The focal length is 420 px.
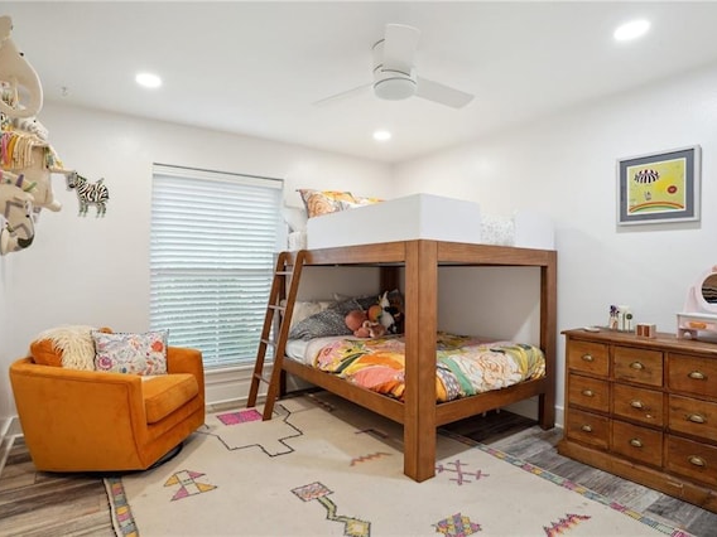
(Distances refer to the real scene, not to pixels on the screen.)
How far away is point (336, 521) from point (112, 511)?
1.09 m

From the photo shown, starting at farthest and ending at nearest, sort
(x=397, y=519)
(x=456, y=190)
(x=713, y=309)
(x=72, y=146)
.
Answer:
(x=456, y=190) → (x=72, y=146) → (x=713, y=309) → (x=397, y=519)

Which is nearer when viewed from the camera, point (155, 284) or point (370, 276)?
point (155, 284)

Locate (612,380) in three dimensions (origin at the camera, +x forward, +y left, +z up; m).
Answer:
(2.55, -1.54, -0.68)

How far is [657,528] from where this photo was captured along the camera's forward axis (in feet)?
6.45

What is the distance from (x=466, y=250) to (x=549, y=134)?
5.12 ft

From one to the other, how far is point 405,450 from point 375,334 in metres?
1.49

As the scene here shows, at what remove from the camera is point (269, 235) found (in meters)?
4.15

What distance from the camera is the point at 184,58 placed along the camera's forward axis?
2.48 m

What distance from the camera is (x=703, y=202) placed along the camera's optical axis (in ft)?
8.51

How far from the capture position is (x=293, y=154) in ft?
13.8

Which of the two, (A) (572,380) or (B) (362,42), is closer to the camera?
(B) (362,42)

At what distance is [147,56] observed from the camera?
96.1 inches

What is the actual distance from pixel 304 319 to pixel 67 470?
6.95ft

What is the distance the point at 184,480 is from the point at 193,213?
2287 millimetres

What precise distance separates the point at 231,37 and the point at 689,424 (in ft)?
10.6

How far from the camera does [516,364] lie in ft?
9.79

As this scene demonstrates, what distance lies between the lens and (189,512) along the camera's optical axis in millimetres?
2015

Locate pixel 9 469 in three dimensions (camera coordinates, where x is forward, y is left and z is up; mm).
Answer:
(2387, 2050, -1181)

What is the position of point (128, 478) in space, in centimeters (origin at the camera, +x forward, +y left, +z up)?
(231, 130, -119)

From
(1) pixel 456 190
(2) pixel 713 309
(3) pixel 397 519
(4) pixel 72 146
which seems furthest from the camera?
(1) pixel 456 190

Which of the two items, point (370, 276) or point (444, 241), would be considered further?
point (370, 276)

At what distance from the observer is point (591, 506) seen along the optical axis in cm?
215
